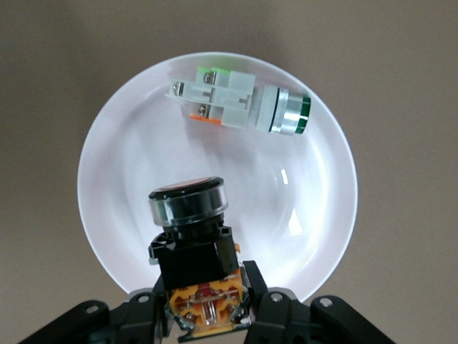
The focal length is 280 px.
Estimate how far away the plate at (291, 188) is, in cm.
18.3
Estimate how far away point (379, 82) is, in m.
0.180
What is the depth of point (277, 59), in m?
0.183
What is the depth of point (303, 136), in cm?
18.3
